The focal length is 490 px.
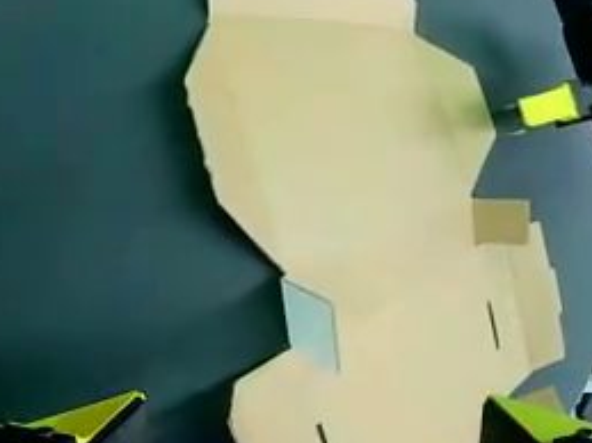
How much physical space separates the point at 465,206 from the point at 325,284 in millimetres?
156

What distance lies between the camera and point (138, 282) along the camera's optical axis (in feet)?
0.647

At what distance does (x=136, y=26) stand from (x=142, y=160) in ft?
0.225

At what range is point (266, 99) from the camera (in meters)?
0.250

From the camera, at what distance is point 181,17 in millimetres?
228

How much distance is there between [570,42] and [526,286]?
22.9 cm

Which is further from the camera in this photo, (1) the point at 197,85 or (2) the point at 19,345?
(1) the point at 197,85

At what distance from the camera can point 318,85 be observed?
277 millimetres

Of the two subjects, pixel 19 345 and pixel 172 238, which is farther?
pixel 172 238

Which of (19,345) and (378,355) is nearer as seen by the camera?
(19,345)

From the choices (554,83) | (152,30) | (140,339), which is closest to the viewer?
(140,339)

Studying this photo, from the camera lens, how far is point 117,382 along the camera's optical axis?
184 mm

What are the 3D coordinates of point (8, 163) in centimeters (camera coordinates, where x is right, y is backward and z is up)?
(-11.6, -16.9, 2.4)

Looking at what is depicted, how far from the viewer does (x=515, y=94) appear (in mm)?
460

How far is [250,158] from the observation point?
23.7 centimetres

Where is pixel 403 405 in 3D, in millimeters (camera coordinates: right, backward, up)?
(67, -284, -116)

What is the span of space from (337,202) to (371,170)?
38mm

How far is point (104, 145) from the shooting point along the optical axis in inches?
7.71

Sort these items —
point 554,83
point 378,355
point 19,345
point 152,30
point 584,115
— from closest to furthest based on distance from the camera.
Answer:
point 19,345 → point 152,30 → point 378,355 → point 584,115 → point 554,83

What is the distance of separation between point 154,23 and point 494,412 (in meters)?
0.219

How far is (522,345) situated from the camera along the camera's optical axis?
388 mm

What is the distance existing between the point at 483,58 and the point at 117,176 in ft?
1.221

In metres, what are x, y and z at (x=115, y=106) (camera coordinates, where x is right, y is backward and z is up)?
(-0.081, -0.202, 0.052)
